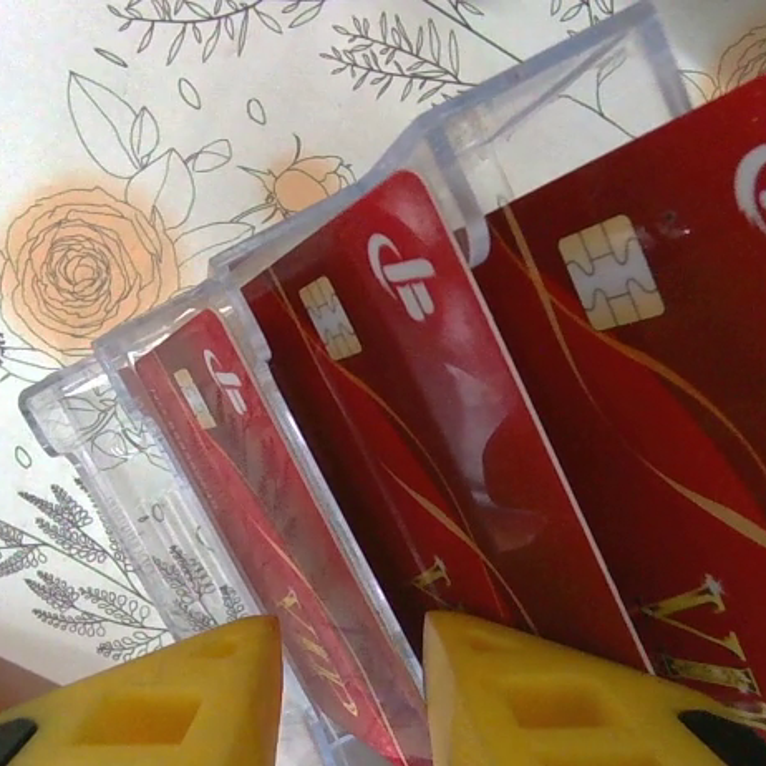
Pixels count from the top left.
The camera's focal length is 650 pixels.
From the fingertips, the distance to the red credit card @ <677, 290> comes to 6.4 centimeters.
